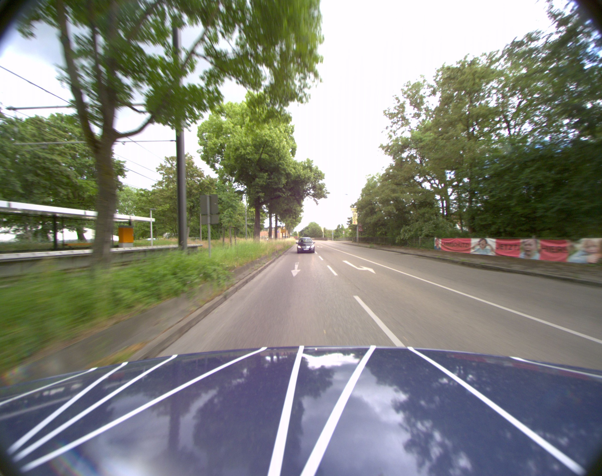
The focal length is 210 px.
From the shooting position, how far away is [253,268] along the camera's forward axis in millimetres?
10243

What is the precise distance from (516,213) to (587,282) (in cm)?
687

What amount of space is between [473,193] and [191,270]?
17.7 meters

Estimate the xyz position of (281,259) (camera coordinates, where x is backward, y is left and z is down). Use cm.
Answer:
(-1609, 156, 149)

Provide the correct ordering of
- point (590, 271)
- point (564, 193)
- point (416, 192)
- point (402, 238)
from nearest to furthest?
1. point (590, 271)
2. point (564, 193)
3. point (416, 192)
4. point (402, 238)

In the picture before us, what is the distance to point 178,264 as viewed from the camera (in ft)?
19.6

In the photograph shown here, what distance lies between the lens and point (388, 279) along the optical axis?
784cm

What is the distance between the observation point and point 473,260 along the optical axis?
11817 millimetres

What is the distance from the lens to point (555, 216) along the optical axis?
9.68m

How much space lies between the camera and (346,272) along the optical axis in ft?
31.4

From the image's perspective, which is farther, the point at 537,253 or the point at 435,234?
the point at 435,234

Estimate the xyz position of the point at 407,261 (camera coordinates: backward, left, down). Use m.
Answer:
(-13.32, -6.64, 1.31)

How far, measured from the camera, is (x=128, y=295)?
3.77m

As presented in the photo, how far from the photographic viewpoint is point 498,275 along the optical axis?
8.63m

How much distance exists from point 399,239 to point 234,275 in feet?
70.6

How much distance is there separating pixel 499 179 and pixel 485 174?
687 millimetres

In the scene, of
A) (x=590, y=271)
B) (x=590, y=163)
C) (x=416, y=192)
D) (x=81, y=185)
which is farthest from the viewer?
(x=416, y=192)

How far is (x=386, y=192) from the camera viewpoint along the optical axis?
22463 millimetres

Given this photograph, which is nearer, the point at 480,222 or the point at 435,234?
the point at 480,222

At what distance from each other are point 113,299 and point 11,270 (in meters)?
13.6

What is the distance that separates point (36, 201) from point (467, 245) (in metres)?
29.9

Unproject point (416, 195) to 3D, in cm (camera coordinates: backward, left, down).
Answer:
(-2045, -1109, -438)

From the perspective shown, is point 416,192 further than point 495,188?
Yes
